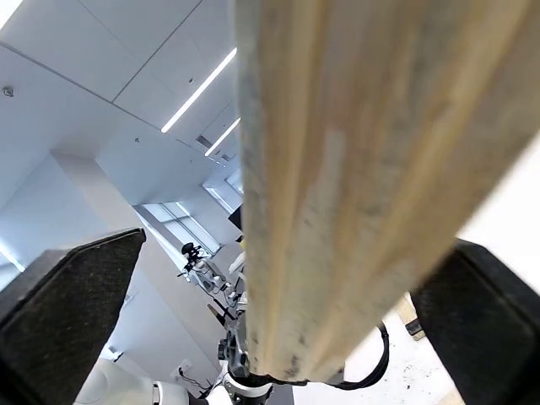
Tell me how far into the scene point (477, 60) sits, measured from the camera. Answer in cm. Answer in JSON. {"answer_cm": 4.3}
Depth to point (459, 267), please. Answer in cm. Answer in JSON. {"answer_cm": 6.1}
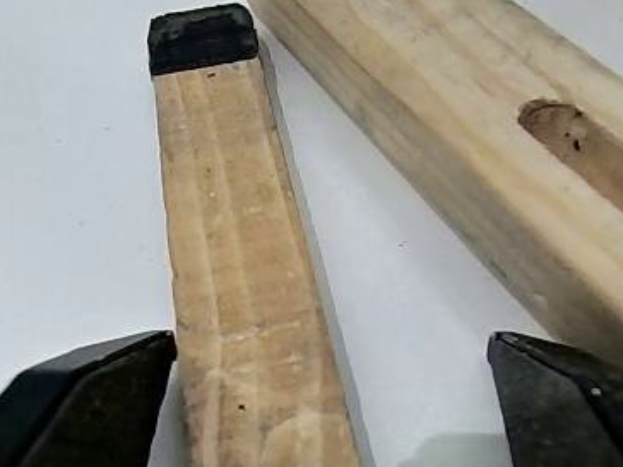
Tell me how far into the scene point (517, 214) sits, measured from the camera. Answer in cm. Answer in JSON. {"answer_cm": 9.1}
Depth to point (89, 146), please. Answer in cm. Answer in JSON. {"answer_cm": 14.2}
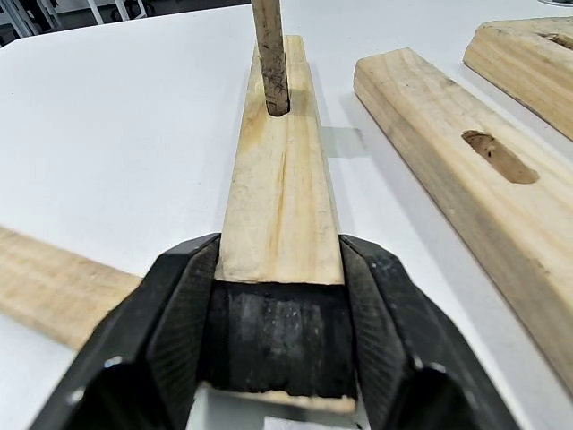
Tell me how far into the scene point (159, 232) sits, measured from the camera. Answer in cm. Answer in JSON. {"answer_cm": 12.5}
Depth to point (133, 205), please. Answer in cm. Answer in JSON. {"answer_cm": 13.8}
